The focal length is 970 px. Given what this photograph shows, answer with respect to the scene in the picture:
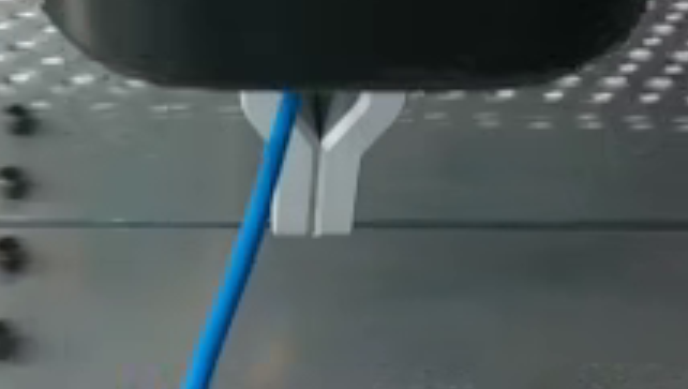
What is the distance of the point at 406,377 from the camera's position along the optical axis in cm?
26.6

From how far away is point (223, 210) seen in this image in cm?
29.9

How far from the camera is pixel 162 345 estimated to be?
0.256 meters

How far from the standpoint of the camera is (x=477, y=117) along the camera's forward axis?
36.3 cm

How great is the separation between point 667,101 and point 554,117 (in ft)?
0.173

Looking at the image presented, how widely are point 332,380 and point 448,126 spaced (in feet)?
0.416

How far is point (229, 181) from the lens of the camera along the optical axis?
1.016 feet

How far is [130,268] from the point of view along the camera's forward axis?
27.3 cm

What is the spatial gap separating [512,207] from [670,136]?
0.086m

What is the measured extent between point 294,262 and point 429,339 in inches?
1.76

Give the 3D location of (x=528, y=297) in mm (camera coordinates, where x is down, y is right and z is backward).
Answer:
(30, 54, -299)

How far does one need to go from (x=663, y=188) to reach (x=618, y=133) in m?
0.030

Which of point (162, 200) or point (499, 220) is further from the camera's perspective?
point (499, 220)

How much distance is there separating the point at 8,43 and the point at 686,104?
26.0 cm

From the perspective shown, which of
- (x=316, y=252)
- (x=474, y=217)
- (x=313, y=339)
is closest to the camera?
(x=313, y=339)

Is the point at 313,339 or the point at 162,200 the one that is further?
the point at 162,200

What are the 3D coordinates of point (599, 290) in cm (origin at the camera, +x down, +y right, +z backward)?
(2.9, 7.7, -30.7)

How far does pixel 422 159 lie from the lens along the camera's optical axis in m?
0.338

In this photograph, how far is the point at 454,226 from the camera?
31.6cm

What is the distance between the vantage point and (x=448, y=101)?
14.44 inches

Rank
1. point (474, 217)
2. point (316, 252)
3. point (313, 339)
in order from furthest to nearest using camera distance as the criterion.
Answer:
1. point (474, 217)
2. point (316, 252)
3. point (313, 339)

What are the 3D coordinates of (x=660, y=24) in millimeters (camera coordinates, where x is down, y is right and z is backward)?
(-75, 137, -441)

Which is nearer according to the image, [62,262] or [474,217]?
[62,262]
